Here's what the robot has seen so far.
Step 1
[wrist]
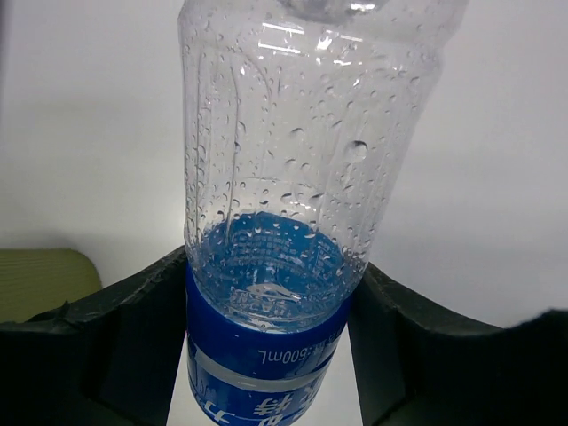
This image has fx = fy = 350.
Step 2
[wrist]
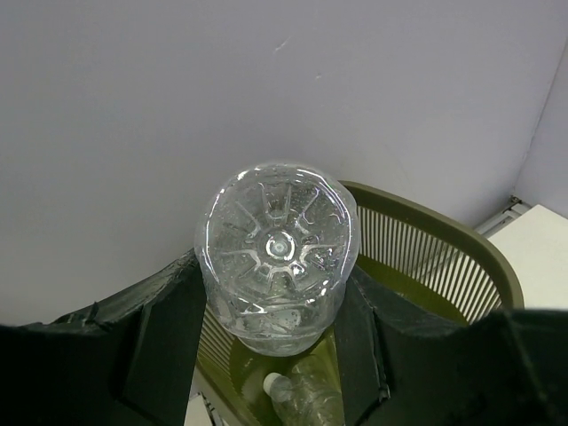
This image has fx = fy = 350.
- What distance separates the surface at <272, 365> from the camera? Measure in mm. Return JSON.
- {"estimate_mm": 469}
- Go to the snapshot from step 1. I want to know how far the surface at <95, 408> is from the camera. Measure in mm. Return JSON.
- {"estimate_mm": 73}
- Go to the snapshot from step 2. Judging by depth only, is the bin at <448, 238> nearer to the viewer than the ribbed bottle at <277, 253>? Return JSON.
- {"estimate": false}
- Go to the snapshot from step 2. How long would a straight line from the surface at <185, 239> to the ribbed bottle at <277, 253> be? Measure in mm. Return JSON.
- {"estimate_mm": 259}
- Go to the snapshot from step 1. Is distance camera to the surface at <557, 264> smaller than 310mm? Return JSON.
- {"estimate": false}
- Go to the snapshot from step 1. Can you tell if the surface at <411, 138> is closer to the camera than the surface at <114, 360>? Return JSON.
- {"estimate": false}
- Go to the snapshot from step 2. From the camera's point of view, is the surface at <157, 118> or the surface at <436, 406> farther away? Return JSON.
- {"estimate": "surface at <157, 118>"}
